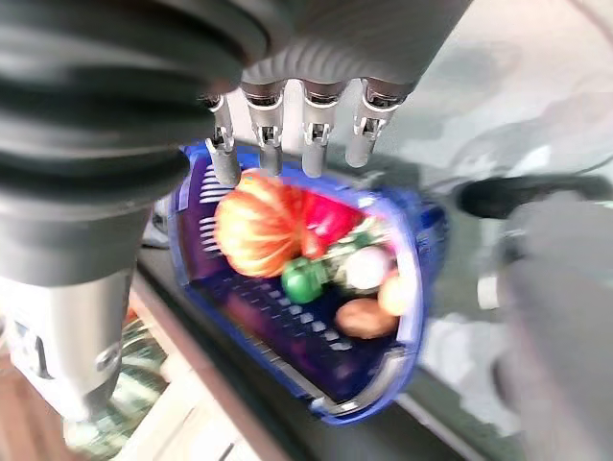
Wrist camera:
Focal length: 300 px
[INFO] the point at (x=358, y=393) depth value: 38.9 cm
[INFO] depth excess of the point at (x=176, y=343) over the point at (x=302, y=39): 41.0 cm
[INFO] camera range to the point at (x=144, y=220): 6.2 cm
